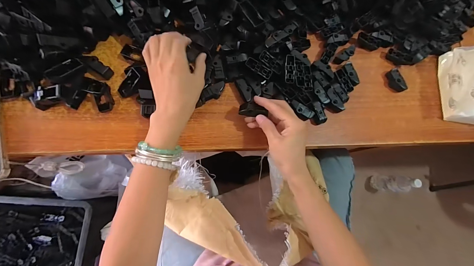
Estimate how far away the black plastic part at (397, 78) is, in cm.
40.5
